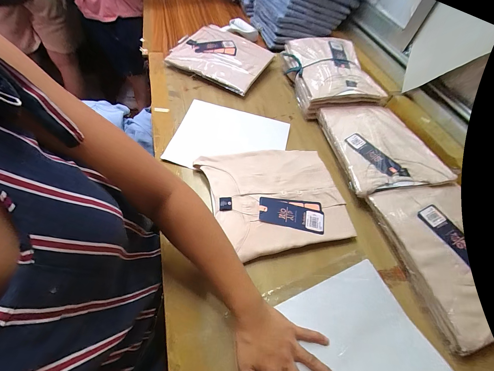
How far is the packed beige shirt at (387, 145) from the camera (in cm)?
51.7
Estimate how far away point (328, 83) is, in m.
0.60
